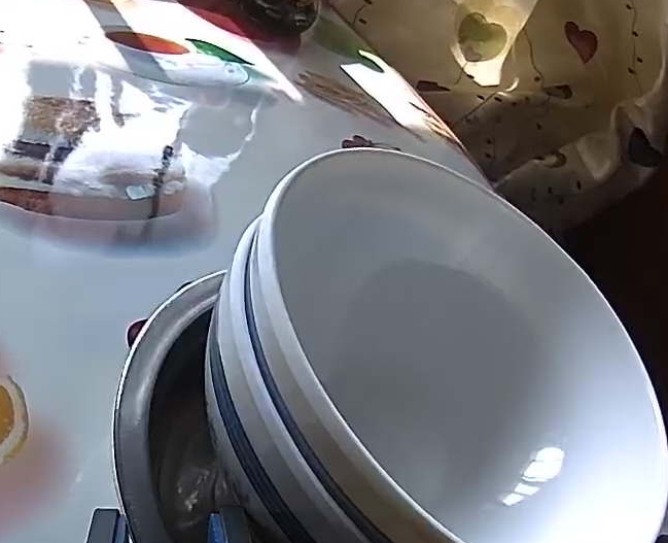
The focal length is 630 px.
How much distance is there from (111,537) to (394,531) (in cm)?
4.8

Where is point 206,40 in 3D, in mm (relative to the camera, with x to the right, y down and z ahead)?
(-74, -150, 383)

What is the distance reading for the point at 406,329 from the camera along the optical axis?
0.545 feet

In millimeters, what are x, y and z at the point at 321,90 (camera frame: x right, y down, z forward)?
(-4, -121, 414)

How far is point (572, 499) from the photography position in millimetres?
147

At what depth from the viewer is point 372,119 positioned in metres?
0.422

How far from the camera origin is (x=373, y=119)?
422 mm

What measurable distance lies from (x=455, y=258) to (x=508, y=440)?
50 mm

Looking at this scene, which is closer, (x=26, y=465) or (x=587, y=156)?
(x=26, y=465)

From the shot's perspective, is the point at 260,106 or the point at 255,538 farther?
the point at 260,106

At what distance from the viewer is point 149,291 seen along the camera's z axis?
208mm

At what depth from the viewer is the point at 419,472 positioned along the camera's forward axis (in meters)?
0.165

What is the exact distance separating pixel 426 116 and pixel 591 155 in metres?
0.286

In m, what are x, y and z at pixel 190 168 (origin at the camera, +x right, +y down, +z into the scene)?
(-0.061, -0.046, 0.271)

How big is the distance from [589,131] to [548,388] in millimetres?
608

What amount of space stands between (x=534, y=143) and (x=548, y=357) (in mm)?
571

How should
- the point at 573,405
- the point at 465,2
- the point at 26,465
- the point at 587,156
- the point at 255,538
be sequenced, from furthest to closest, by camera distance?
the point at 587,156
the point at 465,2
the point at 573,405
the point at 26,465
the point at 255,538

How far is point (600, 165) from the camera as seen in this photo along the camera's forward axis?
0.655 meters

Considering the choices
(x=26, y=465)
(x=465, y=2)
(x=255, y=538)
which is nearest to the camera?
(x=255, y=538)

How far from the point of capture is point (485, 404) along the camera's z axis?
0.167m

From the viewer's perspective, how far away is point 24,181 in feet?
0.693

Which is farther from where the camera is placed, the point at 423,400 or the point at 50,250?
the point at 50,250

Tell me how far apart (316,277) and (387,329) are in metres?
0.026
